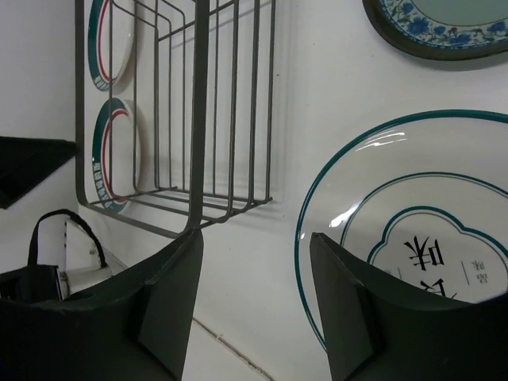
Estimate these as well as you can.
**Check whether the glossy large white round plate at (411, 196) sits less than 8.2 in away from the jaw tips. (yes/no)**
yes

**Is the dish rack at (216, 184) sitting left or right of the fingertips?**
left

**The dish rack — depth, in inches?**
about 14.0 in

